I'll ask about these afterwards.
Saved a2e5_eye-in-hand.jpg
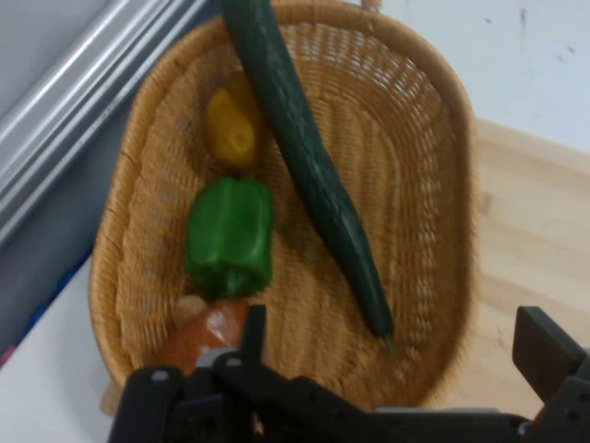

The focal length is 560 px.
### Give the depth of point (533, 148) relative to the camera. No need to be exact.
50 centimetres

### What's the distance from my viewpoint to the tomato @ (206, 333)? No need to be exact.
37 centimetres

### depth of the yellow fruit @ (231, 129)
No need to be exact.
45 centimetres

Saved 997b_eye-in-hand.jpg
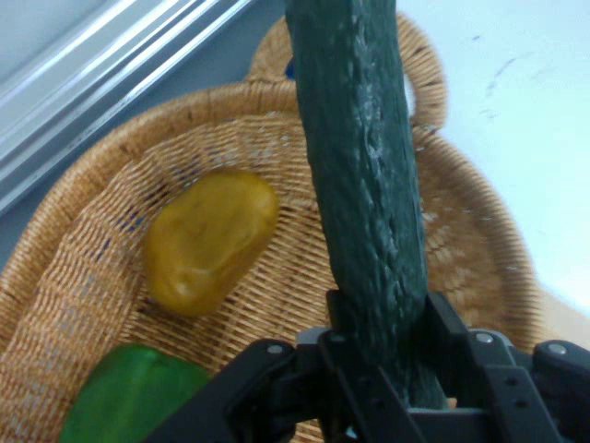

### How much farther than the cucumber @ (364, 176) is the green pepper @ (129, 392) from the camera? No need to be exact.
12 centimetres

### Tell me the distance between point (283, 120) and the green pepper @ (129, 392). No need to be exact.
17 centimetres

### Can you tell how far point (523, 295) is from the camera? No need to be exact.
27 centimetres

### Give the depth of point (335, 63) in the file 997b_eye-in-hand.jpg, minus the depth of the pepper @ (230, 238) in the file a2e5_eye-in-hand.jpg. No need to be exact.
-25 centimetres

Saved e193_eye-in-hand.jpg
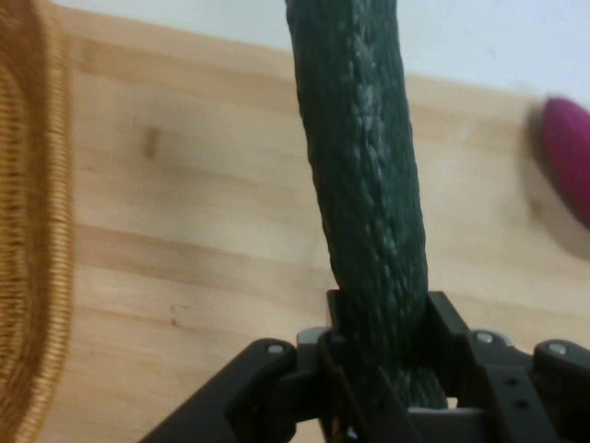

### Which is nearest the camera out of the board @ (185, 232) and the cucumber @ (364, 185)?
The cucumber

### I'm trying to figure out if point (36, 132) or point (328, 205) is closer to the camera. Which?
Point (328, 205)

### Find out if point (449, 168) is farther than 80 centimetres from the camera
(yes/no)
No

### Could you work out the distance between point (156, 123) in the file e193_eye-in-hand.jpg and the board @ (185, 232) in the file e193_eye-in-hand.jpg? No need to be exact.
7 centimetres

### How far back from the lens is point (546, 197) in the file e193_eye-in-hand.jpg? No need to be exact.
36 centimetres

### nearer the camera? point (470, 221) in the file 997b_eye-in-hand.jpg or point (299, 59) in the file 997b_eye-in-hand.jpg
Point (299, 59) in the file 997b_eye-in-hand.jpg

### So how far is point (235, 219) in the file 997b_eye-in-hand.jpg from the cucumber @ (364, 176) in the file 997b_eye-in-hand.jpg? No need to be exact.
17 centimetres

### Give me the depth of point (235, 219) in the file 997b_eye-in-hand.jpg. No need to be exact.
31 centimetres

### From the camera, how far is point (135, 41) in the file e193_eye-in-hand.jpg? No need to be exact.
37 centimetres

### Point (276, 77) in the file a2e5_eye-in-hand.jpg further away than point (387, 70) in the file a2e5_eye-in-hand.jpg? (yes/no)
No

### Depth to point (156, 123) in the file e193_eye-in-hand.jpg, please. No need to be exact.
36 centimetres

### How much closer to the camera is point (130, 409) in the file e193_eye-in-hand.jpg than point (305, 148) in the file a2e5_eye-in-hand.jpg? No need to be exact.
9 centimetres

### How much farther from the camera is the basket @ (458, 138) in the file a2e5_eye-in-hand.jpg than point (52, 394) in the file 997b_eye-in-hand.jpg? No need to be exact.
11 centimetres

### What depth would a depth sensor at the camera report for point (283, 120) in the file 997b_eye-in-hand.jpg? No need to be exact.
33 centimetres

